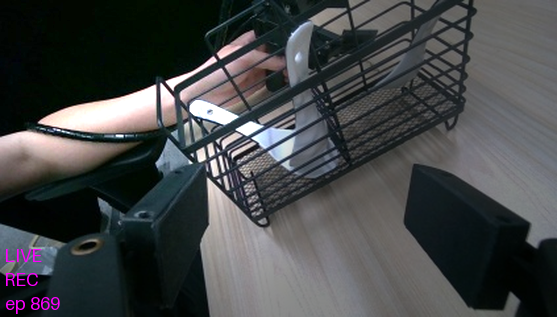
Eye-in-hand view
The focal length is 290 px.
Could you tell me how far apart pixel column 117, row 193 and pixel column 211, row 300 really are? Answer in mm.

291 mm

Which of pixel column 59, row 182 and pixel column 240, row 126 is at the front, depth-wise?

Pixel column 240, row 126

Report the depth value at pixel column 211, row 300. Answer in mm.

251 mm

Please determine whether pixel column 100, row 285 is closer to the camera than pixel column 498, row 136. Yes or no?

Yes

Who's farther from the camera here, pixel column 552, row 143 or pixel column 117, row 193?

Pixel column 117, row 193

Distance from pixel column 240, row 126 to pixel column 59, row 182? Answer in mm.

373 mm

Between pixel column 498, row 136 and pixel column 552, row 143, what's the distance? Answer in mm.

33 mm

